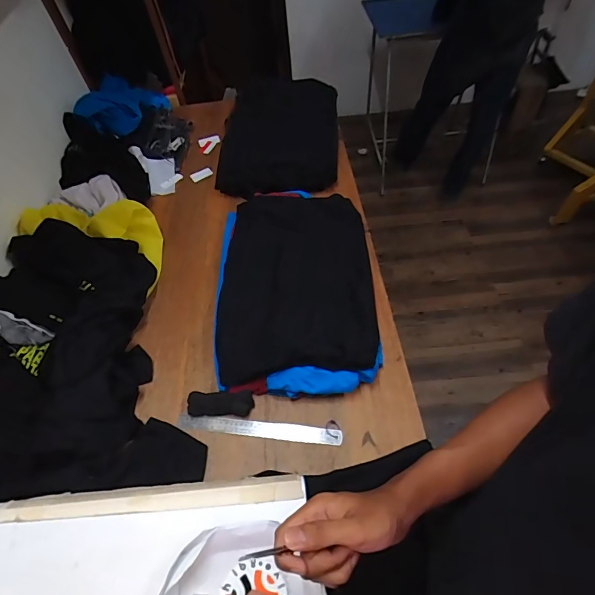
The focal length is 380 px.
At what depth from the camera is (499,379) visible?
1598 millimetres

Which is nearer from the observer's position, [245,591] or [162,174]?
[245,591]

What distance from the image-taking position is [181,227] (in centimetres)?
109.8

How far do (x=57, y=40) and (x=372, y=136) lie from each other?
179.7cm

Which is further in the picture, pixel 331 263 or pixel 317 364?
pixel 331 263

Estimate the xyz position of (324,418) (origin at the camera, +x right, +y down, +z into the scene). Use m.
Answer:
(0.054, 0.240, 0.764)

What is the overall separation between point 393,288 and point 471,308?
1.214ft

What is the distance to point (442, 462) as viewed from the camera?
0.406m

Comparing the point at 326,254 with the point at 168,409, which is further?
the point at 326,254

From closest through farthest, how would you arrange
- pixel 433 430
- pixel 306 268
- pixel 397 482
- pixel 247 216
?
pixel 397 482 → pixel 306 268 → pixel 247 216 → pixel 433 430

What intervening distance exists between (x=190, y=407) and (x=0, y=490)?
36.9cm

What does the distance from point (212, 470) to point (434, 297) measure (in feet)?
4.691

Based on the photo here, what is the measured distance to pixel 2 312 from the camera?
762 mm

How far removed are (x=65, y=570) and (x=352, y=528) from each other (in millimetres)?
406

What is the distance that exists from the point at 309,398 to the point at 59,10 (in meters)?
1.471

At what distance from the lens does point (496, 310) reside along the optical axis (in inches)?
70.63

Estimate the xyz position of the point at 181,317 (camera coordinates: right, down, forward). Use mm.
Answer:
(-278, 47, 918)

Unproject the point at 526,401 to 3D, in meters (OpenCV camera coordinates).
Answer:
(0.261, 0.118, 0.436)

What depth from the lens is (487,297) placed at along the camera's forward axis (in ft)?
6.059

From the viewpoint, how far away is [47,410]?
2.251 ft

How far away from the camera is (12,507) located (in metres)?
0.543

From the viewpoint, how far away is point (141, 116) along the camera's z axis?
4.095 feet

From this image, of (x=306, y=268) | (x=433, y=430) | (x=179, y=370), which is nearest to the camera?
(x=179, y=370)
